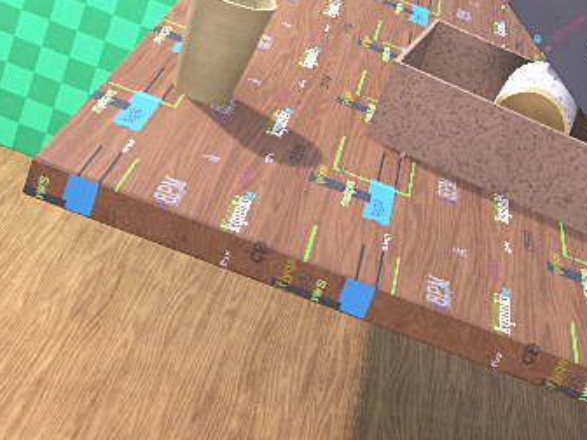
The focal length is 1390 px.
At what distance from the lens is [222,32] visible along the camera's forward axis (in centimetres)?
114.8

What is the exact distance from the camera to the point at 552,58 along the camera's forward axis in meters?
1.26

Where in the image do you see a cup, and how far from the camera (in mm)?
(220,37), 1150 mm

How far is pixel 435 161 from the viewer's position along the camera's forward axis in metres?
1.24

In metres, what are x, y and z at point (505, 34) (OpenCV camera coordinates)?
(0.270, -0.237, 1.754)

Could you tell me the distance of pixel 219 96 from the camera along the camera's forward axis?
1.18 meters

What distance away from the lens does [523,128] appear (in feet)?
3.95

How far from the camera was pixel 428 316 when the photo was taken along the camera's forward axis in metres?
0.99

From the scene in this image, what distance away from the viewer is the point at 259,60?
4.366 ft

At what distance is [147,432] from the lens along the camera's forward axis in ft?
6.25
